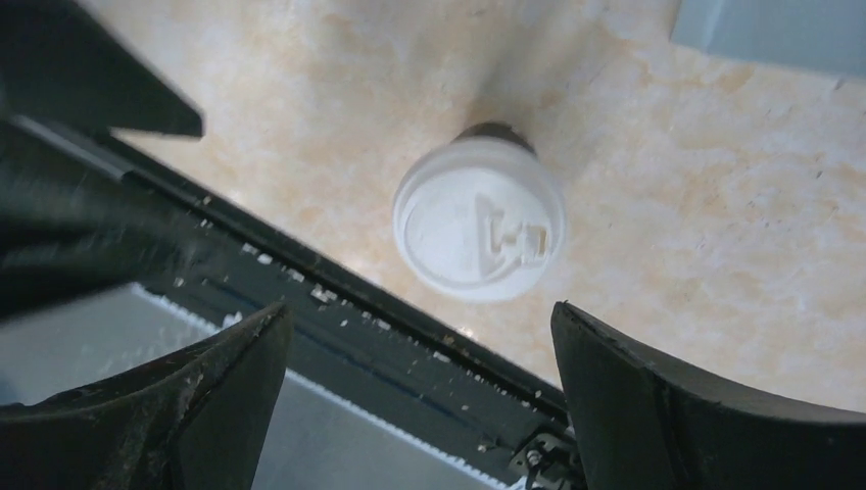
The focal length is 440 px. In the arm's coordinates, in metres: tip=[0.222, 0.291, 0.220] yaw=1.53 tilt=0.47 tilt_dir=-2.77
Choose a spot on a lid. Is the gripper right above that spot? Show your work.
Lid: pixel (479, 204)
Spot straight below the gripper: (455, 224)
Offset right in the picture ≈ 0.011 m
Offset up in the picture ≈ 0.011 m
Picture right, in the arm's axes = (cos(yaw), sin(yaw)) = (cos(1.53), sin(1.53)) = (0.041, 0.999)
Picture up, in the arm's axes = (-sin(yaw), cos(yaw)) = (-0.999, 0.041)
Move = offset right × picture right + offset up × picture up = 0.011 × (0.041, 0.999) + 0.011 × (-0.999, 0.041) = (-0.011, 0.011) m
New position = tip + move = (0.222, 0.291) + (-0.011, 0.011) = (0.211, 0.302) m
Distance to move = √((-0.011)² + 0.011²) = 0.016 m
Lined up (within 0.02 m)? 0.016 < 0.02, so yes
